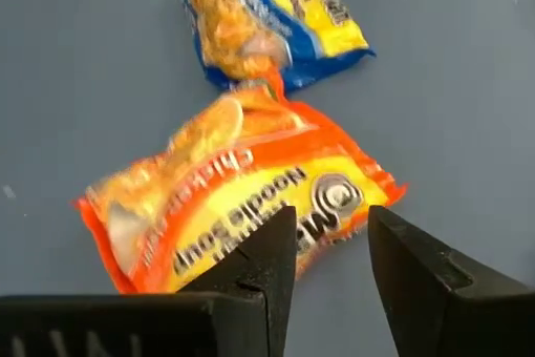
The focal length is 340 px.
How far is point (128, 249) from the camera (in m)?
0.148
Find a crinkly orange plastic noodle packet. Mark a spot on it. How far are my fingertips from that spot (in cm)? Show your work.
Where the fingertips would meet: at (340, 223), depth ≈ 10.9 cm
Crinkly orange plastic noodle packet: at (259, 156), depth ≈ 16.0 cm
Ahead = object depth − fingertip depth = 16.0 − 10.9 = 5.1 cm
Right of the fingertips ≈ -3.3 cm
Down from the fingertips ≈ -2.3 cm
Distance = √(ahead² + right² + down²) = √(5.1² + (-3.3)² + (-2.3)²) = 6.5 cm
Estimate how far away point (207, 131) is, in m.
0.173
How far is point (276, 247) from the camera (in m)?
0.076
